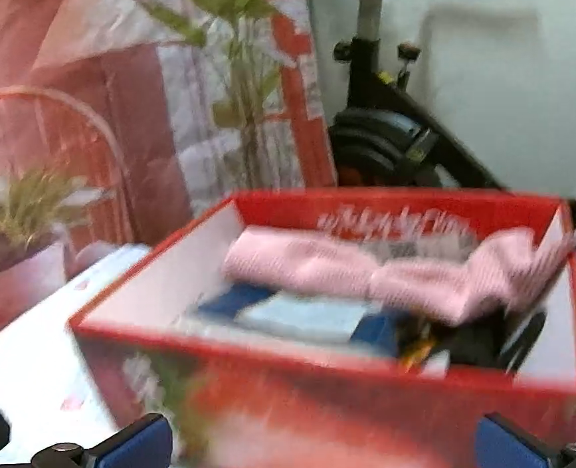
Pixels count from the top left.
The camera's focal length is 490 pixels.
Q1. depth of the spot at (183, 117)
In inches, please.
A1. 33.9 inches or so.

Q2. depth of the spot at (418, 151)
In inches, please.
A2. 42.7 inches or so.

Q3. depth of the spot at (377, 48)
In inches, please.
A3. 43.2 inches or so.

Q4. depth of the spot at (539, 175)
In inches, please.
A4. 46.4 inches or so.

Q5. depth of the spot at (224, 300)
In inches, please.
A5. 15.2 inches or so.

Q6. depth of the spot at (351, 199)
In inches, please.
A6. 16.8 inches or so.

